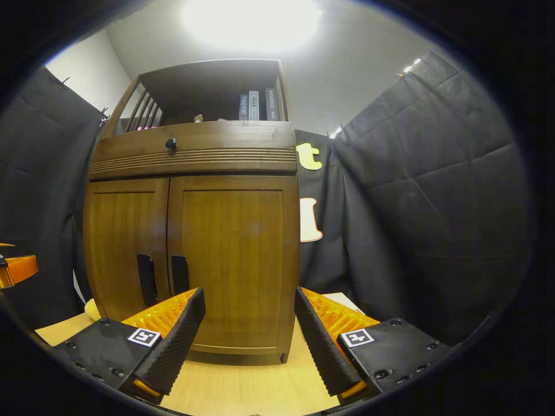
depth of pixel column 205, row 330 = 0.33 meters.
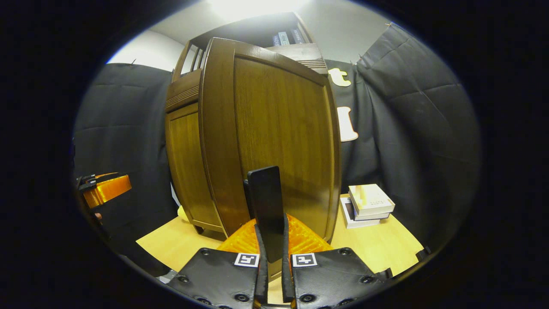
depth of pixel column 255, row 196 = 0.10 meters.
